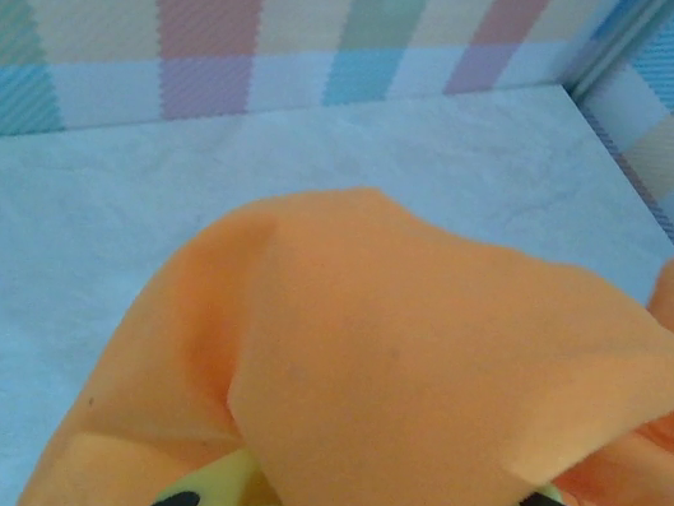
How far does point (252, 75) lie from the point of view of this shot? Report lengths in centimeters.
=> Maybe 50.2 centimeters.
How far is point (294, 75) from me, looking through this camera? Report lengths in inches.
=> 20.6 inches or so.
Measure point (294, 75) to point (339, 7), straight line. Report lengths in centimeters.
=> Around 8.6 centimeters, point to point.
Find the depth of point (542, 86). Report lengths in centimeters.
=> It's 72.1 centimeters away.
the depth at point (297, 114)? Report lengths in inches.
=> Maybe 22.2 inches.
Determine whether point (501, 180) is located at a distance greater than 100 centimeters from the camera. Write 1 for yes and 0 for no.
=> 0
